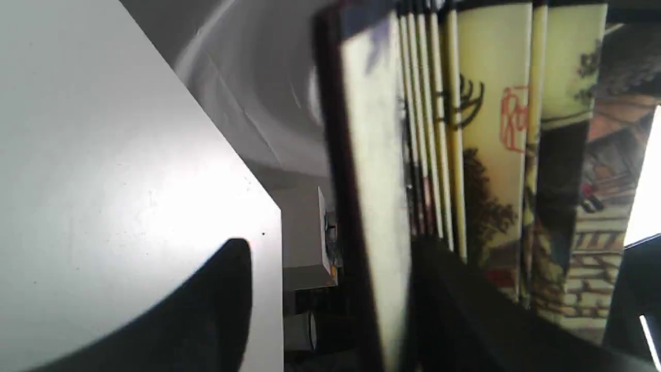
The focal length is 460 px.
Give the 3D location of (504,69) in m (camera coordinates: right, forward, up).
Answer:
(0.041, 0.106, 0.020)

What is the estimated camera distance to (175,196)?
0.337 metres

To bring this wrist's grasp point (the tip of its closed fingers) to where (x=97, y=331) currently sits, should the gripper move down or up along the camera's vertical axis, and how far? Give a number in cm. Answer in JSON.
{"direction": "down", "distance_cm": 5.7}

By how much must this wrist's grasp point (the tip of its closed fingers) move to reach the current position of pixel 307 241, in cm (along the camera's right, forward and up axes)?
(-8.2, 200.7, -34.7)

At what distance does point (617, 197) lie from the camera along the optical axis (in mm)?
132

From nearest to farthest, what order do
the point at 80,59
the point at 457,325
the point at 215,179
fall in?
the point at 457,325
the point at 80,59
the point at 215,179

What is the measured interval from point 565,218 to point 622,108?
33 mm

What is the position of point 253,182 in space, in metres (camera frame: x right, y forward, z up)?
(-0.083, 0.539, -0.028)

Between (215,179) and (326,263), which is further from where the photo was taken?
(326,263)

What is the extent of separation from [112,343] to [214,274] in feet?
0.089

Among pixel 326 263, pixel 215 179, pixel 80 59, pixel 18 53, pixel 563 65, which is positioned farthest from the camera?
pixel 326 263

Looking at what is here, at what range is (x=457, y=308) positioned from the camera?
3.23 inches

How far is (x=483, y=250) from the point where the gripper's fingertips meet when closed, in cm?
4.1

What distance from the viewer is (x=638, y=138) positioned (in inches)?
5.00

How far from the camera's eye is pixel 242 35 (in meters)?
1.270

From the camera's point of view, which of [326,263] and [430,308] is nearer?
[430,308]

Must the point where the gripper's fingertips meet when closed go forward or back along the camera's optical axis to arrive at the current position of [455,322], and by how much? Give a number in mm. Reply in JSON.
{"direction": "back", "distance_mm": 39}

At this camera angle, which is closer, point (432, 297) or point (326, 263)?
point (432, 297)

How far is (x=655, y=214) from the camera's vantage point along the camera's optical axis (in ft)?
7.527

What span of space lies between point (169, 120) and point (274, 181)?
188.4 centimetres

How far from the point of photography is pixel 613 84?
122 millimetres

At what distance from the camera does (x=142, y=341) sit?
0.227ft

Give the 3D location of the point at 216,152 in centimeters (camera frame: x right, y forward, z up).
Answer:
(-10.1, 43.4, 0.6)

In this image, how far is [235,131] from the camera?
1.761 meters

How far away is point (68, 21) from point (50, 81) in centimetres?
4.0

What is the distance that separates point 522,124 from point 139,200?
0.797 feet

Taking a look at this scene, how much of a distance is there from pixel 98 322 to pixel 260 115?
1461 mm
